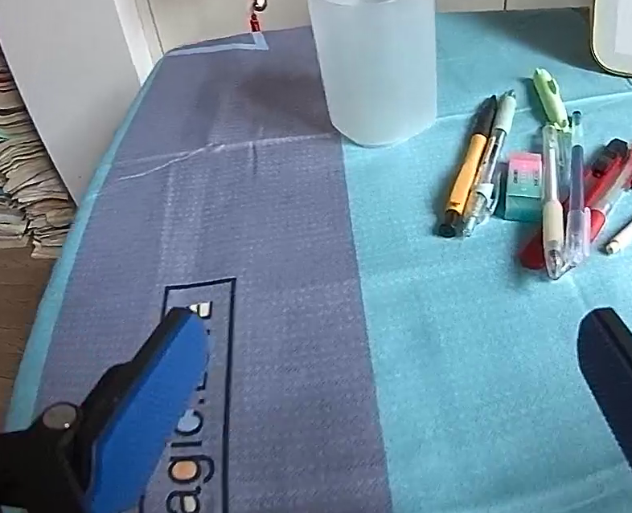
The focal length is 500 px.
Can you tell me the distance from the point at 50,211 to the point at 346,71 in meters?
0.934

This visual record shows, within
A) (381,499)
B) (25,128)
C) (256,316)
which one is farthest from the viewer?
(25,128)

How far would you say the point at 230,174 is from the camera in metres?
0.307

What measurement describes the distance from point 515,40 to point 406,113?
178 mm

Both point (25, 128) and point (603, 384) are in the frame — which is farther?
point (25, 128)

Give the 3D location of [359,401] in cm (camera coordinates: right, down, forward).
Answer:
(1.6, 6.0, 19.8)

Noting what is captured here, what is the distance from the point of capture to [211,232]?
0.277 meters

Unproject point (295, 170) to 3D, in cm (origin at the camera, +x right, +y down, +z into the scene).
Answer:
(-1.3, -5.2, 30.1)

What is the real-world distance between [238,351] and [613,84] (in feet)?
1.076

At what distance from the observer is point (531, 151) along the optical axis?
0.918 ft

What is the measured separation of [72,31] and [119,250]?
50.5 centimetres

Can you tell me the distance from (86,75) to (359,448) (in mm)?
684

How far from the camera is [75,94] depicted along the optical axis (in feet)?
2.226

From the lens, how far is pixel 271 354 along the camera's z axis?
21.9cm

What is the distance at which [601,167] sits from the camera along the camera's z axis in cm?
25.0

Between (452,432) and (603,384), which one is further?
(452,432)

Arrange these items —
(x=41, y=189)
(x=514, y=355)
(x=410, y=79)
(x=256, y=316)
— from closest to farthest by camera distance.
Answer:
(x=514, y=355)
(x=256, y=316)
(x=410, y=79)
(x=41, y=189)

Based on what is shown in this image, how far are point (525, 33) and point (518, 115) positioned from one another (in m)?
0.141

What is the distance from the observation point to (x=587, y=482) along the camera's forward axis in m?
0.153

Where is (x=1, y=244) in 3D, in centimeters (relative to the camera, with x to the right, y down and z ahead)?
(-82.7, 0.5, 110.0)

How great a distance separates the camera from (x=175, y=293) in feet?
0.820

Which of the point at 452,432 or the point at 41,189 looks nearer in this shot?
the point at 452,432

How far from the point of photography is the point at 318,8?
0.251 metres
